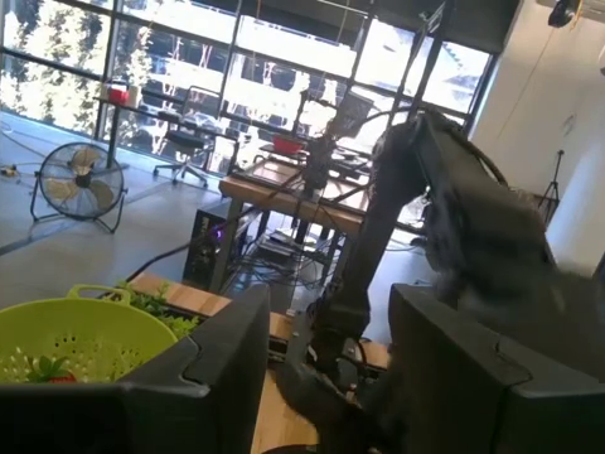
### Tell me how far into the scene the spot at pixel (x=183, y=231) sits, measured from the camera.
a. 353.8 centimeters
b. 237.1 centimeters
a

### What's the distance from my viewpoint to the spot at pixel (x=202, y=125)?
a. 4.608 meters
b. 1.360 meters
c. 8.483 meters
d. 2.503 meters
a

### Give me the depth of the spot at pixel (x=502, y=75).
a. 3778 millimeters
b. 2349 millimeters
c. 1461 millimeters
a

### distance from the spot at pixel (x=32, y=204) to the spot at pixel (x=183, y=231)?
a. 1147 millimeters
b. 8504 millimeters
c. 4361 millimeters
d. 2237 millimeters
a

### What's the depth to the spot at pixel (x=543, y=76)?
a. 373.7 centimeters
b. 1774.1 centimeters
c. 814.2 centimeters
a

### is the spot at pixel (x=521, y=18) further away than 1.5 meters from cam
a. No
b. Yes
b

